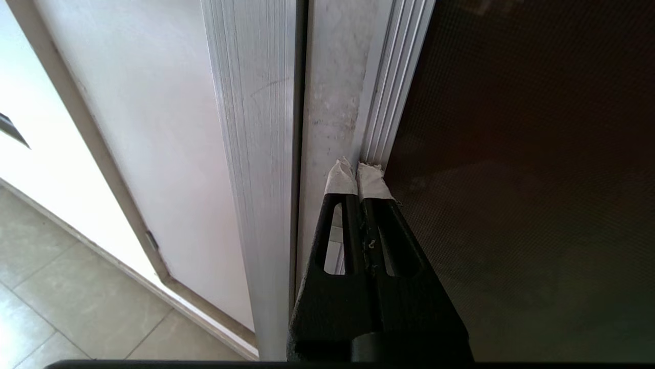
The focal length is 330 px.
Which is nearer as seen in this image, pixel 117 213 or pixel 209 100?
pixel 209 100

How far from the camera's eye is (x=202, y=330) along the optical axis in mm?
1296

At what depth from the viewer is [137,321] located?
1.30 meters

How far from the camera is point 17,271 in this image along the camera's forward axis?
55.29 inches

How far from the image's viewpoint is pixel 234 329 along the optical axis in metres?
1.14

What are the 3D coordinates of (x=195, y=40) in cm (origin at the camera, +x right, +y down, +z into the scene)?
(-15.1, -16.5, 37.2)

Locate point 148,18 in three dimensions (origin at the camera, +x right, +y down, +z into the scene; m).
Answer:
(-0.212, -0.196, 0.383)

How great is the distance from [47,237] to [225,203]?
1.46m

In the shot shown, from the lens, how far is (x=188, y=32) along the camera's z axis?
371mm

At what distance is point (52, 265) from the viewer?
142.8cm

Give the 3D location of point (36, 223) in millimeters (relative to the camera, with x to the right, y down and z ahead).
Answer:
(-1398, 184, 1559)

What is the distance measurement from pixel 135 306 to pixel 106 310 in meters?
0.11

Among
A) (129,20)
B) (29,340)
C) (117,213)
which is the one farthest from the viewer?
(29,340)

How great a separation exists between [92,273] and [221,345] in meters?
0.67

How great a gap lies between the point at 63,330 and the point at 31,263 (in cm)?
39.4

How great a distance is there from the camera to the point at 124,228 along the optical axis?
94.4 centimetres

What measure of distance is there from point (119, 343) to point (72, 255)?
1.666ft

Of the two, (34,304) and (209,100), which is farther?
(34,304)

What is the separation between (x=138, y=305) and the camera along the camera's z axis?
4.399 ft

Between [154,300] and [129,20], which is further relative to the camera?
[154,300]

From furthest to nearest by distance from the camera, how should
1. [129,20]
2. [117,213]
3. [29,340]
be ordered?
[29,340], [117,213], [129,20]

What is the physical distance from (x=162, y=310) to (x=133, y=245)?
456 millimetres

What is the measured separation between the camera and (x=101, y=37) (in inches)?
17.47
